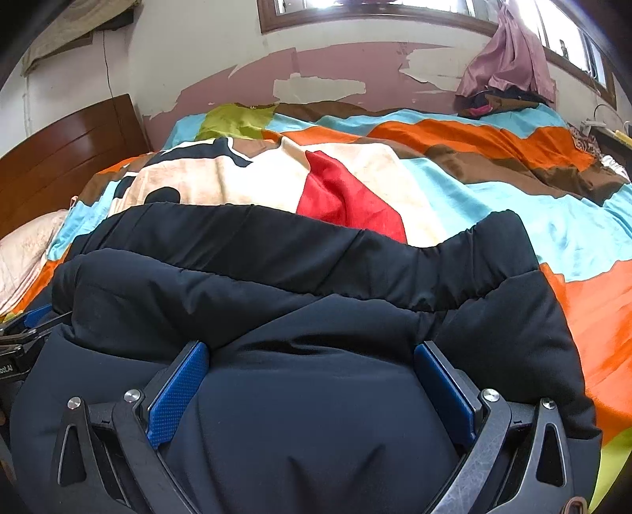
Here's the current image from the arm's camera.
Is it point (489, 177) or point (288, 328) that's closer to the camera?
point (288, 328)
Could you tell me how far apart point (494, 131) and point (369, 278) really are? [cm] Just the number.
61
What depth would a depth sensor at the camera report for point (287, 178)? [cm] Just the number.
31
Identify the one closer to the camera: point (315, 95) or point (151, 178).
point (151, 178)
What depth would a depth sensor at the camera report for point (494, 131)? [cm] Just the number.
39
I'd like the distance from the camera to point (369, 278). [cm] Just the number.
14
